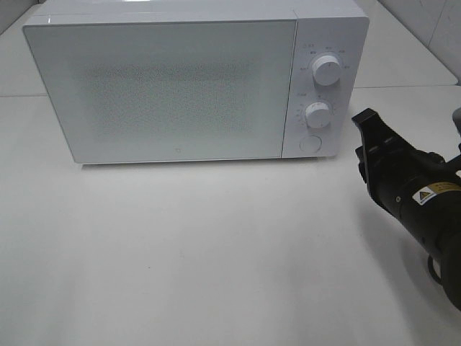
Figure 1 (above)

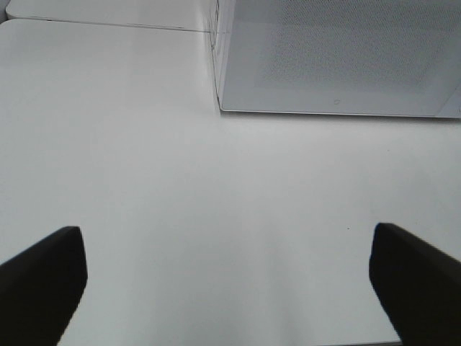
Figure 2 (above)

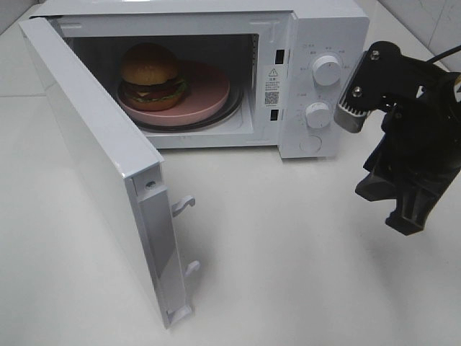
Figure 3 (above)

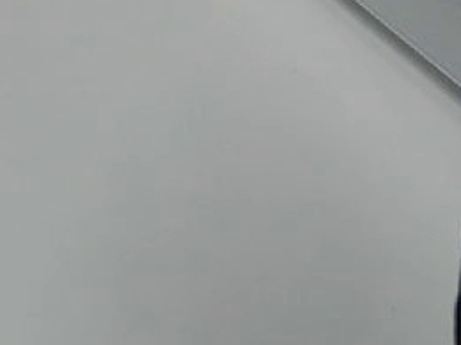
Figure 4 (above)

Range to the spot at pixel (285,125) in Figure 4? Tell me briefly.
Estimated at 45.6 centimetres.

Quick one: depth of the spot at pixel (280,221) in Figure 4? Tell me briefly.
About 42.3 centimetres.

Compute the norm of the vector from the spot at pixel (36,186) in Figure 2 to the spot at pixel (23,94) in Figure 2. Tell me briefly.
The distance is about 18.0 centimetres.

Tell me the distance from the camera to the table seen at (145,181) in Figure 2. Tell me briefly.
That's 44.4 centimetres.

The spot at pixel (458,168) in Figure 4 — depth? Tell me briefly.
Its depth is about 44.4 centimetres.

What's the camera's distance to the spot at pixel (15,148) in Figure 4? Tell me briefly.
That's 44.2 centimetres.

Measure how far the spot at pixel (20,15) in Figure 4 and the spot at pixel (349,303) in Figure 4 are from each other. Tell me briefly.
approx 24.6 centimetres

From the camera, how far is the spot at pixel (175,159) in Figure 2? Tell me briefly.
Depth: 47.5 centimetres.

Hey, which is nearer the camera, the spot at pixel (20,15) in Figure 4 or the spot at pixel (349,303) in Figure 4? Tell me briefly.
Going with the spot at pixel (349,303) in Figure 4.

